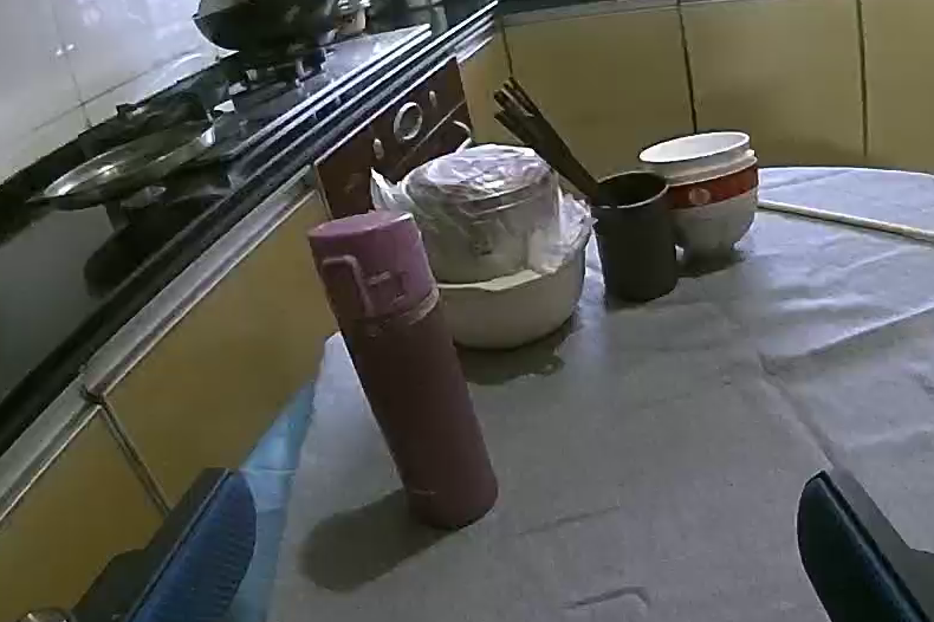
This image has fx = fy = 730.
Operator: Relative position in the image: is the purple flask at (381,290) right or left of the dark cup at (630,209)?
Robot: left
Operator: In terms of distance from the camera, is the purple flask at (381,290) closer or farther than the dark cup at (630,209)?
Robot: closer
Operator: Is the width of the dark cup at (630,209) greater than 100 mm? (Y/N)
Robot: N.
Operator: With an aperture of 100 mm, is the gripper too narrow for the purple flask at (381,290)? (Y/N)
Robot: N.
